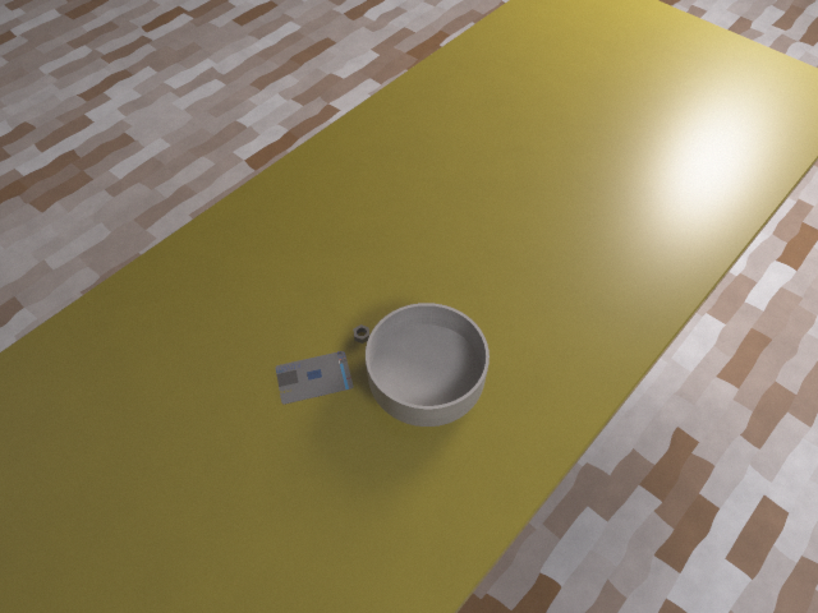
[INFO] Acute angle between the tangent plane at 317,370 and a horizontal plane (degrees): 0
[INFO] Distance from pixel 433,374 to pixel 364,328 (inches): 4
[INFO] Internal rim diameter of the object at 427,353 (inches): 5
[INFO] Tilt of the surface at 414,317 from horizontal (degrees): 89
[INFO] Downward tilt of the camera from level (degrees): 55
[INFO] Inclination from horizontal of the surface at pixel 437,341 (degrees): 0
